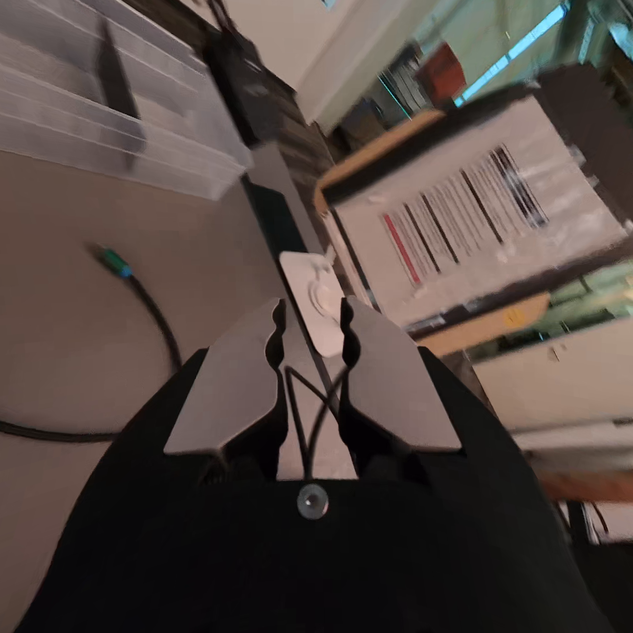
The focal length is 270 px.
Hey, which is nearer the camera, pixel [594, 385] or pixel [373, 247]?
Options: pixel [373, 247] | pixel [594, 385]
pixel [373, 247]
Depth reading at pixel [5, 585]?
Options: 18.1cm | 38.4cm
18.1cm
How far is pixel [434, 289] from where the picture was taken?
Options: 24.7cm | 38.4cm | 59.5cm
38.4cm
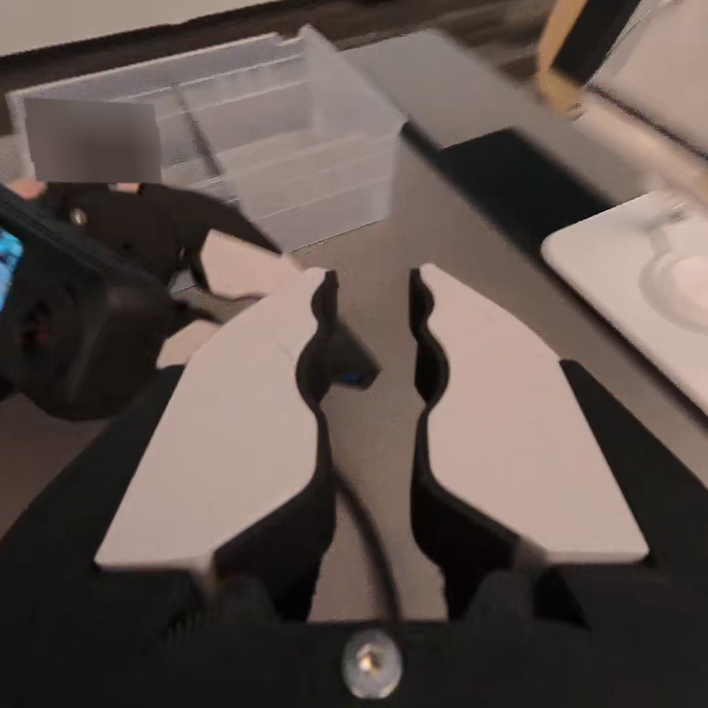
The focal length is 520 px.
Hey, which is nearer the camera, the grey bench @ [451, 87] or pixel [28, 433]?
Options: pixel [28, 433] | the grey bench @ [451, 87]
pixel [28, 433]
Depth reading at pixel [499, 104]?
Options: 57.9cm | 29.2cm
57.9cm
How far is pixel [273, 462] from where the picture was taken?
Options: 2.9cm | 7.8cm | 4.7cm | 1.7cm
7.8cm
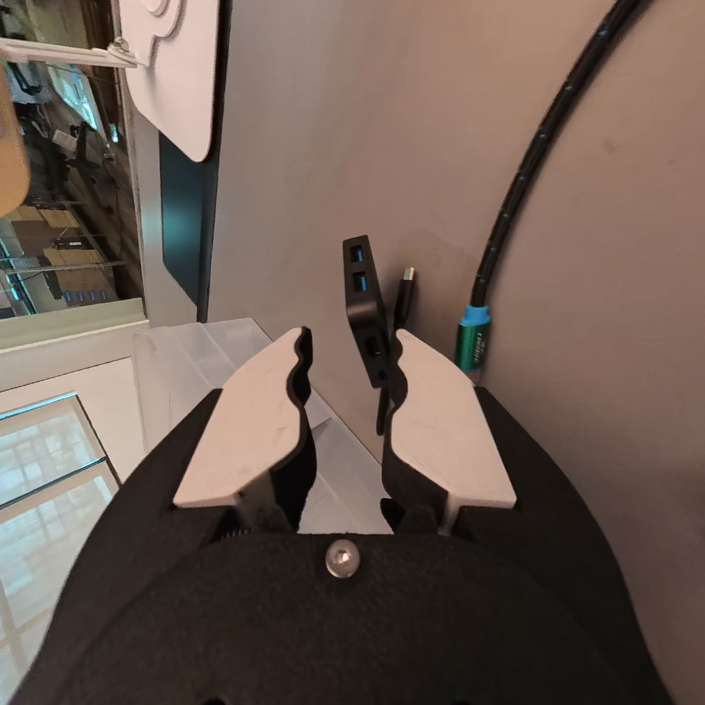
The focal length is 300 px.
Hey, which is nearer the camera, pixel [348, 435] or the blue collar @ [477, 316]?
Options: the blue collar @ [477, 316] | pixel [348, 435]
the blue collar @ [477, 316]
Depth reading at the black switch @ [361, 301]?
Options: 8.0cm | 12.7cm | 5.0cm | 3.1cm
12.7cm
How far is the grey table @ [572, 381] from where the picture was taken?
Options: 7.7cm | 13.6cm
13.6cm
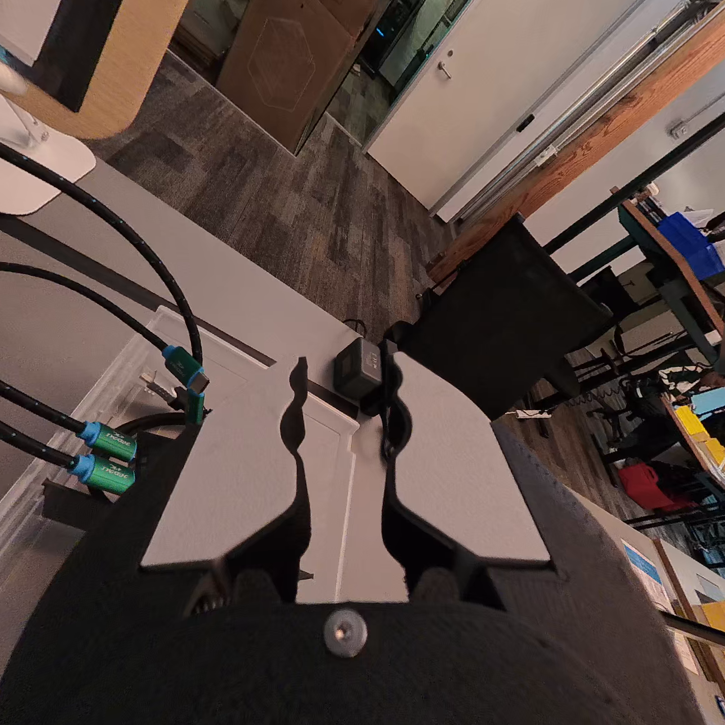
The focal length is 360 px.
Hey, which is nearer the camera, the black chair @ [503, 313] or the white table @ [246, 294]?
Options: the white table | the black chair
the white table
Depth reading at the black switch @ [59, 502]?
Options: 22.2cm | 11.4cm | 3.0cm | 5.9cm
22.2cm
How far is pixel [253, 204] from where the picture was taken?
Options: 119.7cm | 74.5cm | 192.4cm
192.4cm
